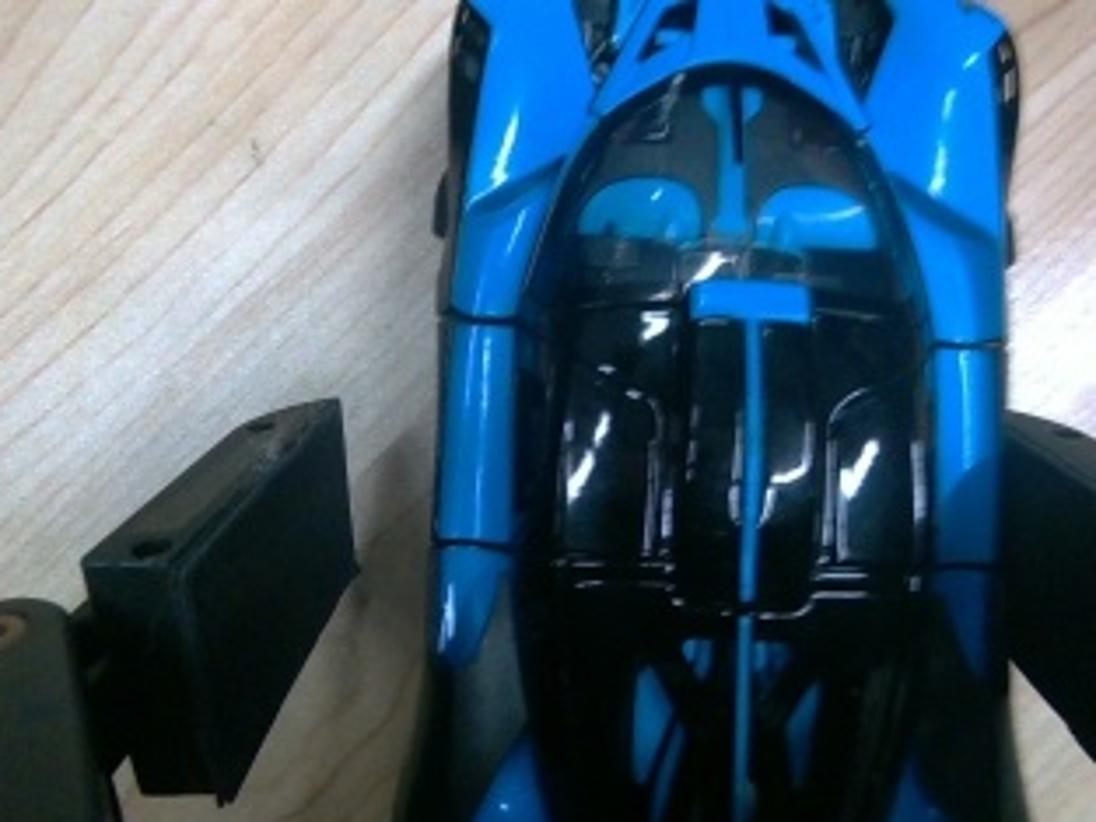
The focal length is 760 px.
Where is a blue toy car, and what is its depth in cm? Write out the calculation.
Position in the image: (719, 218)
Endpoints: (442, 417), (999, 417)
Size in the image = 999 − 442 = 557 px
True size ≈ 5.4 cm
Distance = focal length × true size ÷ size in the image = 760 × 5.4 ÷ 557 = 7.4 cm
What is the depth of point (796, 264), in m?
0.071
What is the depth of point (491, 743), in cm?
6.9
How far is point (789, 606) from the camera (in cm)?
6.7
